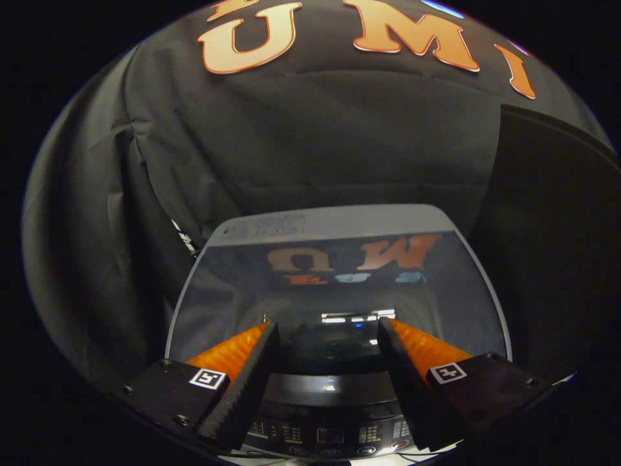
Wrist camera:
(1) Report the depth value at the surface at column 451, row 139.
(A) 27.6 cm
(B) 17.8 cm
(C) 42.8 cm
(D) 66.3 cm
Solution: (C) 42.8 cm
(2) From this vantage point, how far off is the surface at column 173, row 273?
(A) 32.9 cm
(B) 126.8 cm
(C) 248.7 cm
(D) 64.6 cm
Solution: (D) 64.6 cm
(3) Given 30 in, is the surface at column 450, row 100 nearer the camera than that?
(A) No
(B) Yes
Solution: (B) Yes
